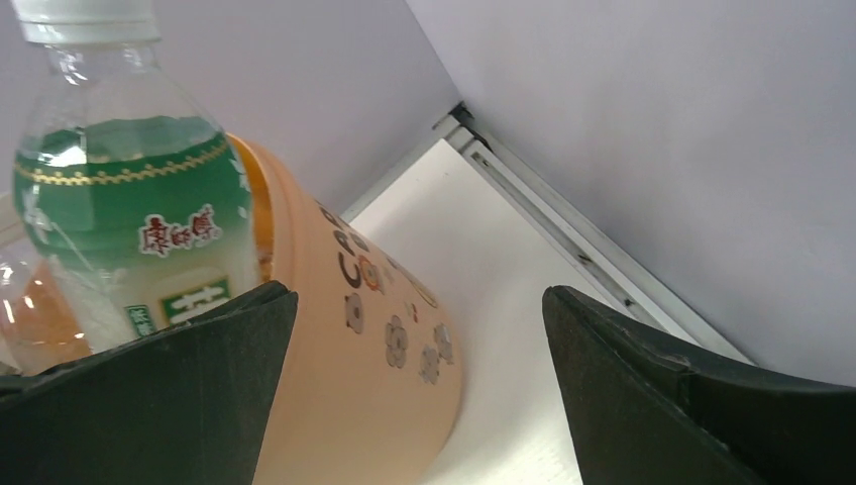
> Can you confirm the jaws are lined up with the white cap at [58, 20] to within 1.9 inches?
no
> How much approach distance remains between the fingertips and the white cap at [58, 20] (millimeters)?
26 millimeters
